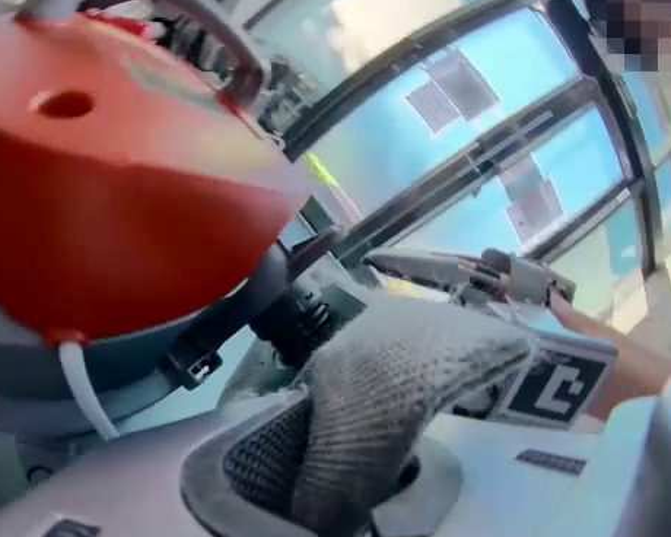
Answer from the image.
[INFO] range to the spot at pixel (467, 180): 119 cm
[INFO] range to the spot at pixel (439, 170): 120 cm
[INFO] range to the spot at pixel (317, 108): 114 cm
